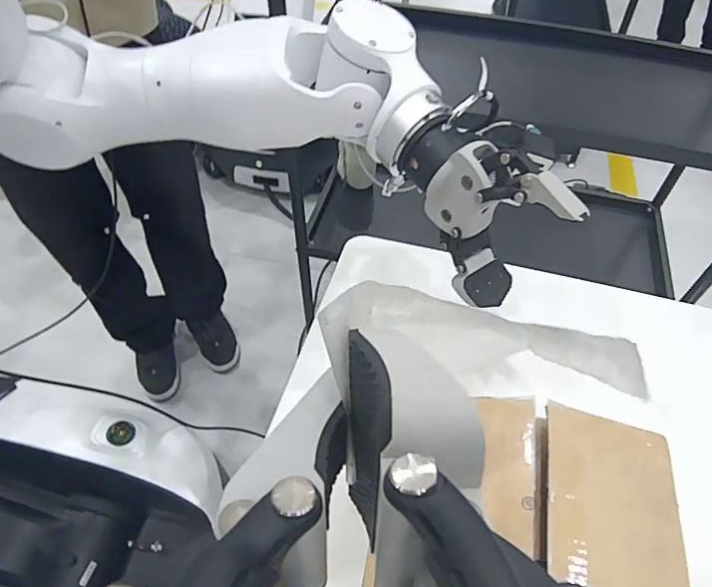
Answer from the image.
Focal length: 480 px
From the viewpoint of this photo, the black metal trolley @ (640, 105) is 74.1 cm away.
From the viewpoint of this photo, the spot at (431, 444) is 9.0 cm away.
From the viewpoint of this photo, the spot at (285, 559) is 7.6 cm away.
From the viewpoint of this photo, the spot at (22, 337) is 118.0 cm away.
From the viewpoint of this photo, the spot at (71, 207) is 74.2 cm away.
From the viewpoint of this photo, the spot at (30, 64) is 40.5 cm away.
